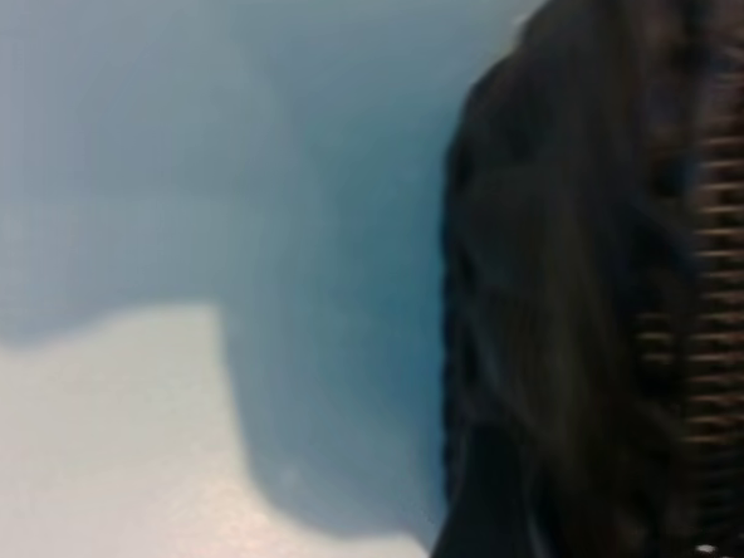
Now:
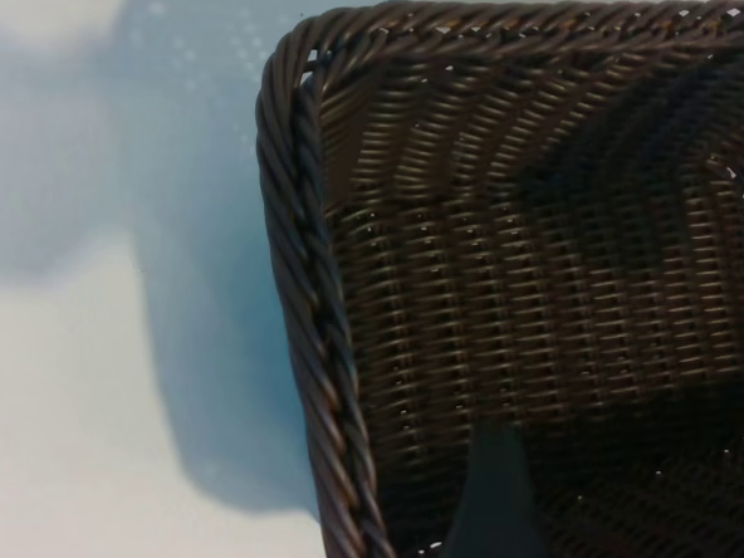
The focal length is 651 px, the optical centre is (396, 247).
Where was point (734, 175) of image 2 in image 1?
out of view
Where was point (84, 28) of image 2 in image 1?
out of view
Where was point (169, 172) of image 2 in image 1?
out of view
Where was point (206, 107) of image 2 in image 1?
out of view
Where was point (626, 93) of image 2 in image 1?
out of view
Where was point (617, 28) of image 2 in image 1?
out of view
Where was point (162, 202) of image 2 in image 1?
[266, 41]
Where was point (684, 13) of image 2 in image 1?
out of view
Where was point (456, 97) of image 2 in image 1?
out of view
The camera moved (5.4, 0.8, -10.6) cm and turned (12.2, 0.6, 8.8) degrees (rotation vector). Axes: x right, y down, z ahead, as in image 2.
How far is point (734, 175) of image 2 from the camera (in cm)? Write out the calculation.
Match in image 1: out of view, so can't triangulate
Estimated depth ≈ 29.7 cm
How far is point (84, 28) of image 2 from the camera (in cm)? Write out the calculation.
Match in image 1: out of view, so can't triangulate
Estimated depth ≈ 22.8 cm
